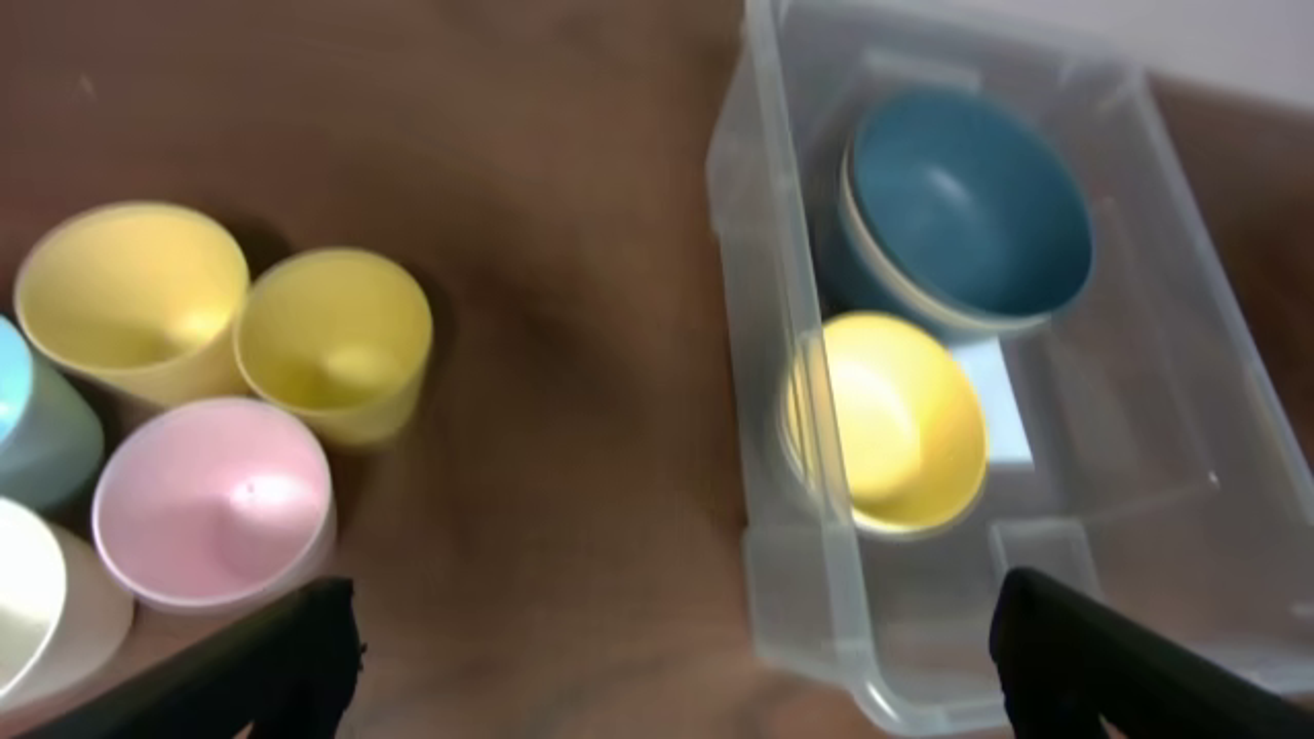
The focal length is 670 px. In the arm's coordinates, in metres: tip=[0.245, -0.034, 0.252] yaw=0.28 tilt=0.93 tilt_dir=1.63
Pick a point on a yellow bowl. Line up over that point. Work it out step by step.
Yellow bowl: at (910, 419)
Where the gripper would land: (506, 658)
Offset right in the picture ≈ 0.221 m
Offset up in the picture ≈ 0.134 m
Picture right, in the arm's axes = (cos(yaw), sin(yaw)) = (cos(0.28), sin(0.28)) = (0.961, 0.276)
Picture up, in the arm's axes = (-sin(yaw), cos(yaw)) = (-0.276, 0.961)
Move = offset right × picture right + offset up × picture up = 0.221 × (0.961, 0.276) + 0.134 × (-0.276, 0.961) = (0.175, 0.190) m
New position = tip + move = (0.245, -0.034) + (0.175, 0.190) = (0.420, 0.156) m
Length of the move = √(0.175² + 0.190²) = 0.258 m
Lined up already (within 0.02 m)? 0.258 ≥ 0.02, so no
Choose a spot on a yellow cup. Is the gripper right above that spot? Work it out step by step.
Yellow cup: at (134, 278)
Where the gripper would land: (506, 658)
Offset right in the picture ≈ -0.184 m
Offset up in the picture ≈ 0.151 m
Picture right, in the arm's axes = (cos(yaw), sin(yaw)) = (cos(0.28), sin(0.28)) = (0.961, 0.276)
Picture up, in the arm's axes = (-sin(yaw), cos(yaw)) = (-0.276, 0.961)
Move = offset right × picture right + offset up × picture up = -0.184 × (0.961, 0.276) + 0.151 × (-0.276, 0.961) = (-0.218, 0.094) m
New position = tip + move = (0.245, -0.034) + (-0.218, 0.094) = (0.027, 0.060) m
Length of the move = √((-0.218)² + 0.094²) = 0.237 m
Lined up (within 0.02 m)? 0.237 ≥ 0.02, so no
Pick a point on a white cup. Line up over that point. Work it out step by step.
White cup: at (66, 606)
Where the gripper would land: (506, 658)
Offset right in the picture ≈ -0.154 m
Offset up in the picture ≈ 0.011 m
Picture right, in the arm's axes = (cos(yaw), sin(yaw)) = (cos(0.28), sin(0.28)) = (0.961, 0.276)
Picture up, in the arm's axes = (-sin(yaw), cos(yaw)) = (-0.276, 0.961)
Move = offset right × picture right + offset up × picture up = -0.154 × (0.961, 0.276) + 0.011 × (-0.276, 0.961) = (-0.151, -0.032) m
New position = tip + move = (0.245, -0.034) + (-0.151, -0.032) = (0.094, -0.066) m
Length of the move = √((-0.151)² + (-0.032)²) = 0.154 m
Lined up already (within 0.02 m)? 0.154 ≥ 0.02, so no
